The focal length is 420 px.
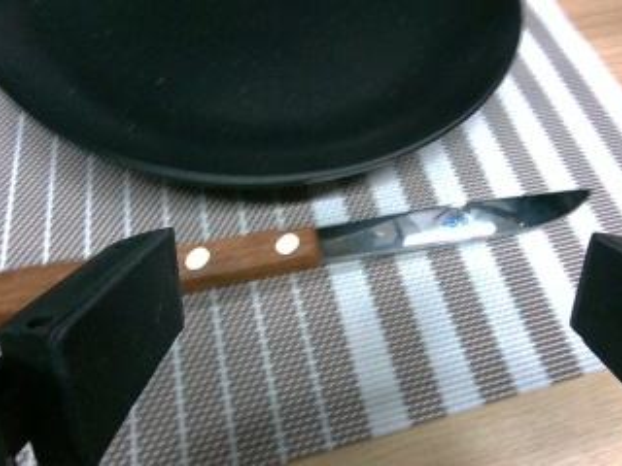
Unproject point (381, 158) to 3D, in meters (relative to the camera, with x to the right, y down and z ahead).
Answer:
(0.022, -0.023, 0.129)

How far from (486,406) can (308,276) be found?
6.6cm

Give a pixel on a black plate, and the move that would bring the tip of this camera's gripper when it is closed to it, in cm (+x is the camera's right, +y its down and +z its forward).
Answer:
[247,88], offset (-4.1, -6.4, 5.4)

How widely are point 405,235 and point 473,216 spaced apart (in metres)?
0.027

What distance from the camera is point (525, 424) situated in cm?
11.7

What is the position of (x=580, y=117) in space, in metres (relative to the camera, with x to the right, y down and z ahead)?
(0.115, -0.050, 0.173)

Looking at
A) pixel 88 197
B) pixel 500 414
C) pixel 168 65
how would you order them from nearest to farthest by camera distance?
pixel 500 414
pixel 88 197
pixel 168 65

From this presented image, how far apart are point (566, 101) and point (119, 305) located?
191 millimetres

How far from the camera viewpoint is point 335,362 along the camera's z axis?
12.5 centimetres

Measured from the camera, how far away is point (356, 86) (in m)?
0.168

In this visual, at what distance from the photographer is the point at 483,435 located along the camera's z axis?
116mm

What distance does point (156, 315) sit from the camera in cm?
8.1

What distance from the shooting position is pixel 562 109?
17.5 cm

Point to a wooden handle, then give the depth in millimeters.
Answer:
(247,255), 130 millimeters

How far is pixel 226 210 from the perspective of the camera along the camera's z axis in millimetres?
149

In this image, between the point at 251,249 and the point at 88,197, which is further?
the point at 88,197

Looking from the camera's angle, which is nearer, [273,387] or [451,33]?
[273,387]

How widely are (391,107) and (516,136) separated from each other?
54 mm

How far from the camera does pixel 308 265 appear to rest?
0.436 ft
